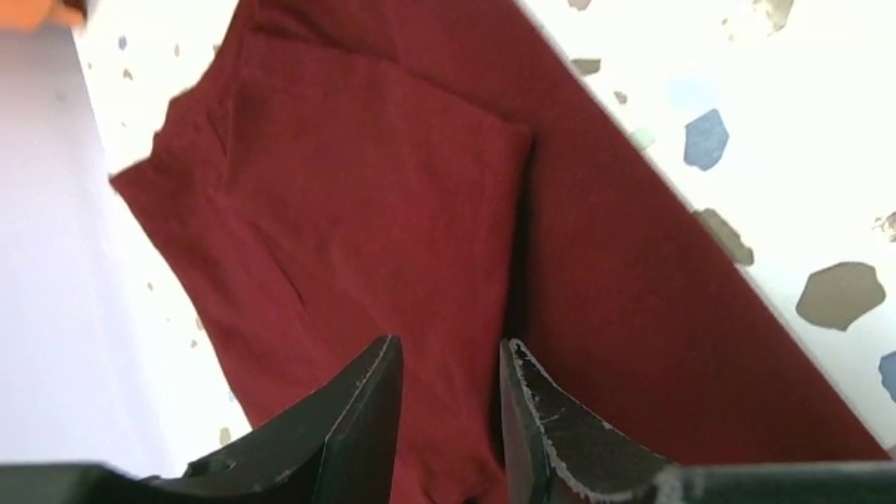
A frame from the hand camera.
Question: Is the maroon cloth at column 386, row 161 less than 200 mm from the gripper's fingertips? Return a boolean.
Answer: True

